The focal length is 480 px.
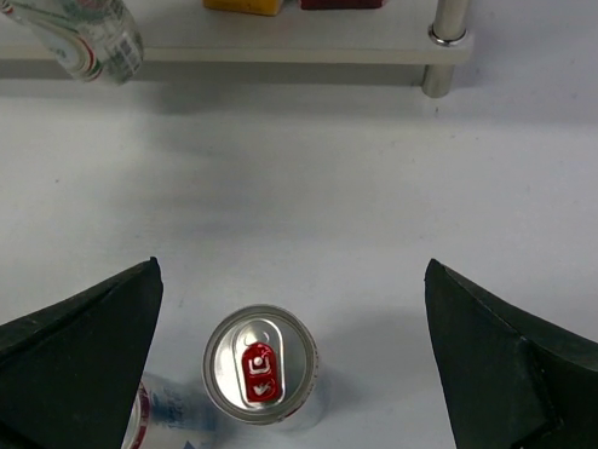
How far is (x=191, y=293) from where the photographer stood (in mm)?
371

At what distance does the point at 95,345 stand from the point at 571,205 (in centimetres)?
37.1

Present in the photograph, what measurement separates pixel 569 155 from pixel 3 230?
1.590 feet

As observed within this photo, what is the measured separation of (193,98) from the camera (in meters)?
0.452

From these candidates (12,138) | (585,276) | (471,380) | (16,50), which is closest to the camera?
(471,380)

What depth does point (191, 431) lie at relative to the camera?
273mm

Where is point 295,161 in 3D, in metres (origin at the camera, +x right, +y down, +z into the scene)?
(-0.002, -0.054, 0.411)

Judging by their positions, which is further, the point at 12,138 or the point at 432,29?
the point at 12,138

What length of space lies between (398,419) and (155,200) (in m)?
0.259

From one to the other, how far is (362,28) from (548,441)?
366 millimetres

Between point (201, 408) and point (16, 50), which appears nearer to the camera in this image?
point (201, 408)

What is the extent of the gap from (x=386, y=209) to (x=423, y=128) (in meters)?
0.086

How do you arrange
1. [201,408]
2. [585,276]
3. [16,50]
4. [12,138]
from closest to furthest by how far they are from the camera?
[201,408] → [585,276] → [16,50] → [12,138]

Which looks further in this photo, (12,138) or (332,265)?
(12,138)

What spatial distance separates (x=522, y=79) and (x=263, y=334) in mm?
350

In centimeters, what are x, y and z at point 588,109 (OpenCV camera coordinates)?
(25.1, -10.0, 40.4)

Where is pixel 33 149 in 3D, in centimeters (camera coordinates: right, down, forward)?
(-24.9, -7.0, 44.7)

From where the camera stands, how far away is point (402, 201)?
0.385m

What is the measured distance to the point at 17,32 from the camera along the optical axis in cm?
42.0

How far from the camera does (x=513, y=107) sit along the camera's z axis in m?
0.412

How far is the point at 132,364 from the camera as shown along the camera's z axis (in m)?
0.129

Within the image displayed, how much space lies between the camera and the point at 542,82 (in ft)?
1.378

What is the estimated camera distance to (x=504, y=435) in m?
0.086
